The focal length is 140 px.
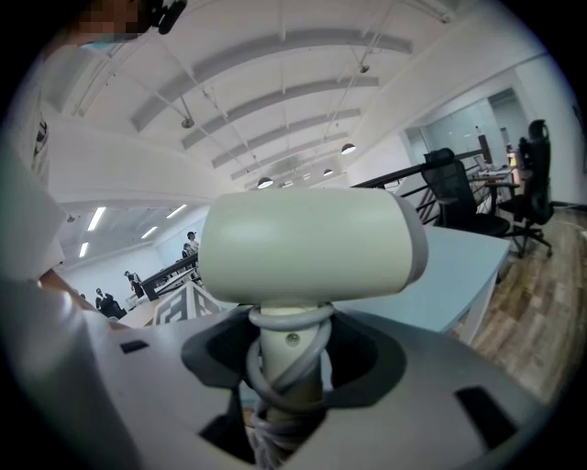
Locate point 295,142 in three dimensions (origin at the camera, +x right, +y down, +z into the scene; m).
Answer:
(0.058, -3.821, 4.979)

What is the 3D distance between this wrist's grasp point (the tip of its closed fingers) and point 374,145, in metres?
6.277

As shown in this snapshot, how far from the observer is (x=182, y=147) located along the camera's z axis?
8.672 ft

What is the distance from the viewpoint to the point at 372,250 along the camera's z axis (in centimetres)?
6.8

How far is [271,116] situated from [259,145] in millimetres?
1107

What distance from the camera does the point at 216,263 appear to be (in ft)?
0.232

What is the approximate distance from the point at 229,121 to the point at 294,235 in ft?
13.319

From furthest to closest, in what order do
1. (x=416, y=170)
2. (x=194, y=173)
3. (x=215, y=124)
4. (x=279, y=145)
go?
(x=279, y=145) > (x=194, y=173) > (x=215, y=124) > (x=416, y=170)

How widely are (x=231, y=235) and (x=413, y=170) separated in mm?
1672

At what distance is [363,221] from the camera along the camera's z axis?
0.071 m

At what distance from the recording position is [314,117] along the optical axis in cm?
387.4

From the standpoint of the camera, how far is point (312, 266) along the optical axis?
0.228ft

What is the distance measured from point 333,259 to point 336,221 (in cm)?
2.0

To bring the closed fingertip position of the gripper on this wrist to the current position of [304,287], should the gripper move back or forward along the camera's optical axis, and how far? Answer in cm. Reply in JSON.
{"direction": "back", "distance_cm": 3.4}

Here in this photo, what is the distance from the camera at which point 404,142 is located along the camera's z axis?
3.202 m

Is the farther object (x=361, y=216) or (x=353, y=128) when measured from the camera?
(x=353, y=128)

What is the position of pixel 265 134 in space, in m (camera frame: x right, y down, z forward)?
(-0.968, -3.454, 3.995)

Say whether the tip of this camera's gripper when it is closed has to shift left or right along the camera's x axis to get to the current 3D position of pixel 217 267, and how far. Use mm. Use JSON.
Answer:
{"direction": "left", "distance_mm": 36}

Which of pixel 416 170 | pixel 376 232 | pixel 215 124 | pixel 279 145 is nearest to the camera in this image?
pixel 376 232

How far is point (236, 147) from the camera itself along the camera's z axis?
3981 mm

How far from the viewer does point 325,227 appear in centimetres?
7.1

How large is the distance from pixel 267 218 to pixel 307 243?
25mm

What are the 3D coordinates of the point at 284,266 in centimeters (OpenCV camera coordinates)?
(-0.5, 1.5, 7.0)

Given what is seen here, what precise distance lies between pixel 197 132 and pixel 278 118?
232.2 cm

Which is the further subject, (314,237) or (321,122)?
(321,122)

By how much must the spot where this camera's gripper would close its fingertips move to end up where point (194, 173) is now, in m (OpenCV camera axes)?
(-2.895, -1.931, 3.230)

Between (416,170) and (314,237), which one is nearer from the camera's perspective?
(314,237)
